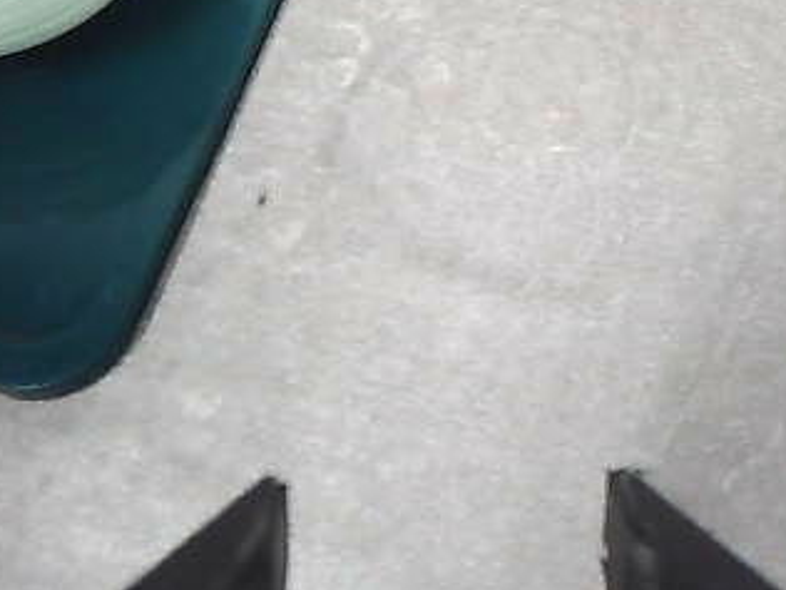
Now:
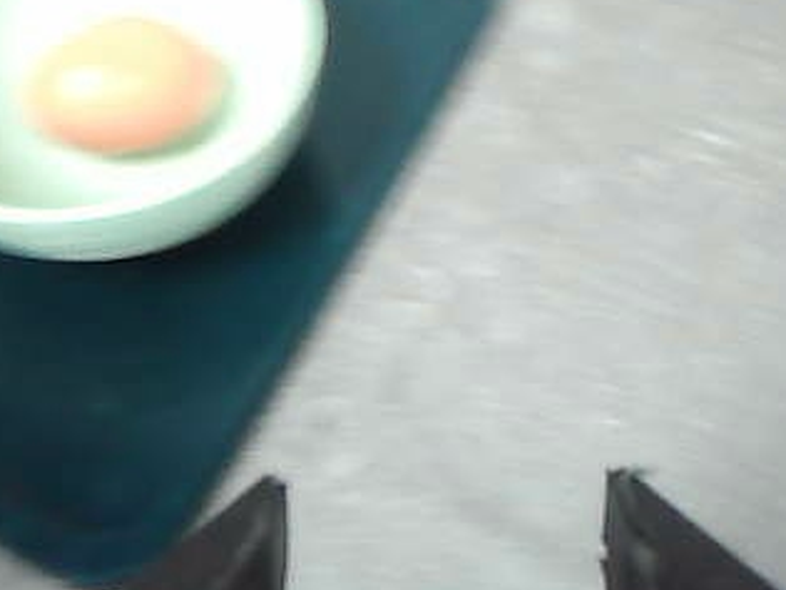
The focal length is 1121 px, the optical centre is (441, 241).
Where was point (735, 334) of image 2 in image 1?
[685, 39]
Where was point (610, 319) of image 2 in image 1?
[551, 44]
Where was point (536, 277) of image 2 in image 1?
[467, 12]
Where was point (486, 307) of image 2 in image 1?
[417, 52]
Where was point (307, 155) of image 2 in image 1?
out of view
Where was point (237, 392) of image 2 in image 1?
[164, 177]
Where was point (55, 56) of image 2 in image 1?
out of view
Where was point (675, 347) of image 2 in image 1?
[623, 62]
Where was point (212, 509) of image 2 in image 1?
[158, 298]
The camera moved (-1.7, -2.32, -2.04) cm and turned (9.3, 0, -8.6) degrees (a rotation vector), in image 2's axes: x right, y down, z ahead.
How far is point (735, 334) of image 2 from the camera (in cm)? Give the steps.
Same point in image 1: (685, 39)
Lens distortion: small
Without the rotation = (685, 39) rotated by (-9.3, 0, 8.6) degrees = (695, 260)
Disparity in y = 260 - 334 = -74 px
Pixels from centre = 260 - 241 = 19 px
Depth = (focal length * move down - pixels from centre * move ahead) / disparity = (1121 * (-2.32) - 19 * (-2.04)) / (-74) = (-2600.72 - (-38.76)) / (-74) = -2561.96 / (-74) = 34.6 cm
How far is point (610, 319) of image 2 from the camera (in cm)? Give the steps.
Same point in image 1: (551, 44)
Lens distortion: small
Without the rotation = (551, 44) rotated by (-9.3, 0, 8.6) degrees = (564, 246)
Disparity in y = 246 - 319 = -73 px
Pixels from centre = 246 - 241 = 5 px
Depth = (focal length * move down - pixels from centre * move ahead) / disparity = (1121 * (-2.32) - 5 * (-2.04)) / (-73) = (-2600.72 - (-10.2)) / (-73) = -2590.52 / (-73) = 35.5 cm
